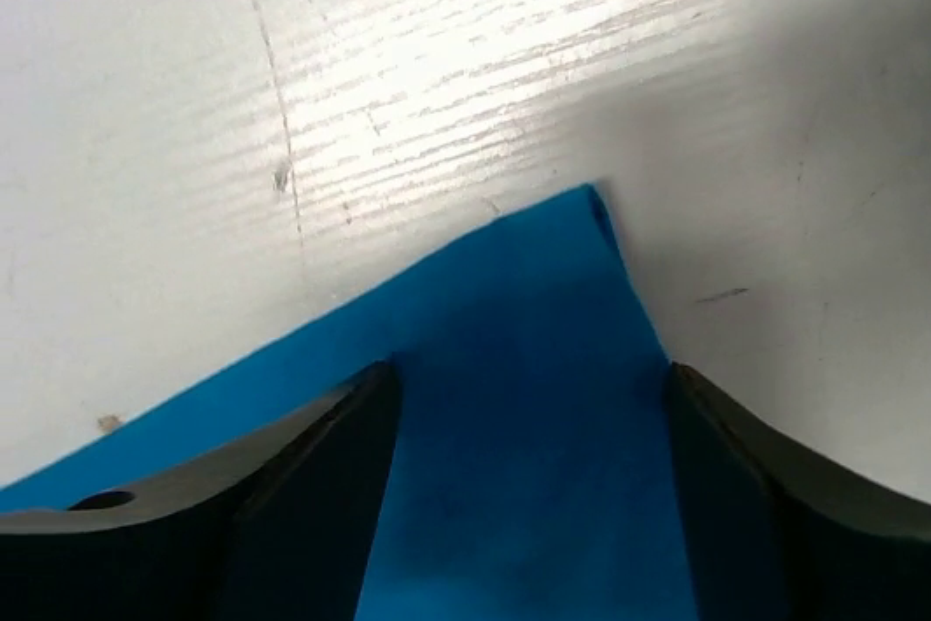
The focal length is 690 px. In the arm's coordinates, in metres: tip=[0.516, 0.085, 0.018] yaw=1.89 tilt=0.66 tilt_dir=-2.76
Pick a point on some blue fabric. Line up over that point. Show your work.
Blue fabric: at (527, 592)
Going straight down, the gripper lands at: (532, 378)
Gap right in the picture ≈ -0.002 m
Gap up in the picture ≈ -0.057 m
Picture right, in the arm's axes = (cos(yaw), sin(yaw)) = (cos(1.89), sin(1.89)) = (-0.314, 0.949)
Picture up, in the arm's axes = (-sin(yaw), cos(yaw)) = (-0.949, -0.314)
Move = gap right * picture right + gap up * picture up = -0.002 * (-0.314, 0.949) + (-0.057) * (-0.949, -0.314) = (0.055, 0.016) m
New position = tip + move = (0.516, 0.085) + (0.055, 0.016) = (0.571, 0.101) m
Length of the move = sqrt(0.055^2 + 0.016^2) = 0.057 m
Already lined up (within 0.02 m)? 0.057 >= 0.02, so no
